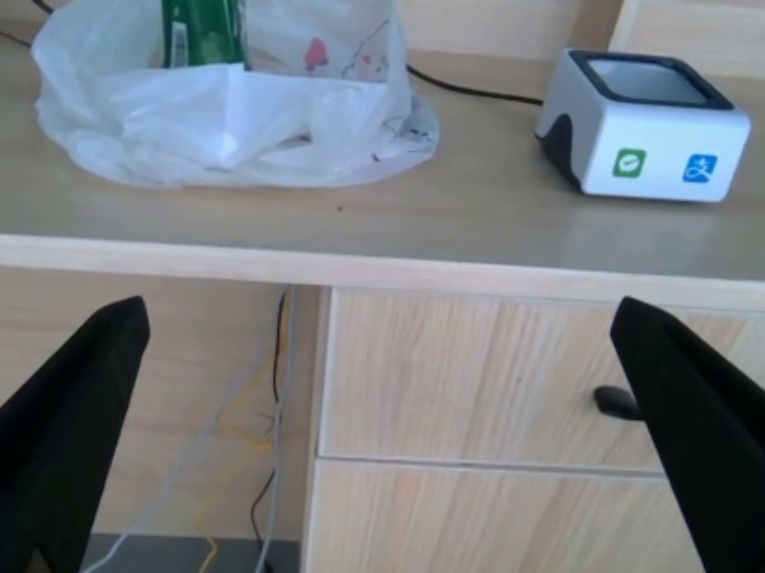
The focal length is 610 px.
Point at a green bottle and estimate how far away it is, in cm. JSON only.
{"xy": [198, 28], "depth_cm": 42.0}
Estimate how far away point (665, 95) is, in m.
0.384
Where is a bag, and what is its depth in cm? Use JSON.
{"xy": [313, 121], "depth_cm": 27.1}
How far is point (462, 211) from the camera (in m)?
0.348
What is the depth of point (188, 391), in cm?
94.9
